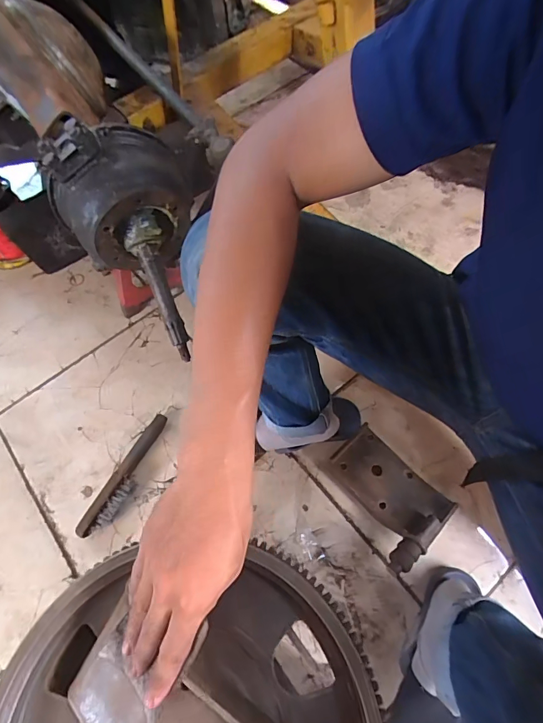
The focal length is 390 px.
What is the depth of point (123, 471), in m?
0.693
